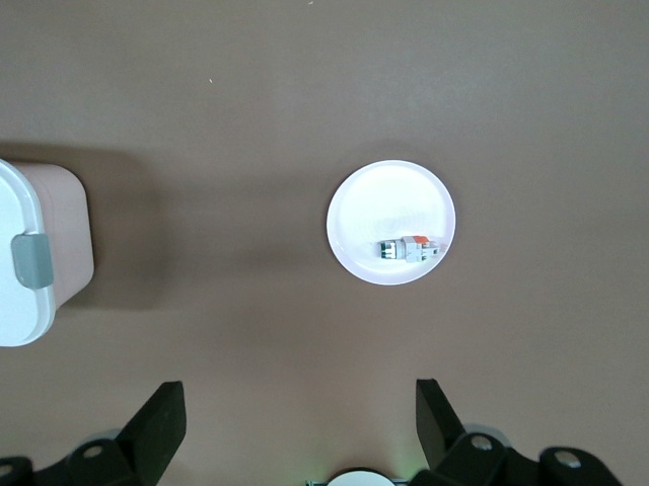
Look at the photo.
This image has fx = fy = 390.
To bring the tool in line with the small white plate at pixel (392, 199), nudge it right.
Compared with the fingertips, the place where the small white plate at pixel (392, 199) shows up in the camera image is higher.
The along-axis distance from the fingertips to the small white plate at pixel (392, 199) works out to 41.8 centimeters.
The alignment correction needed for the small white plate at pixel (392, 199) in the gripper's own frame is 11.1 centimeters to the right and 7.7 centimeters up.
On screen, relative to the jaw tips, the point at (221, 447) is lower.
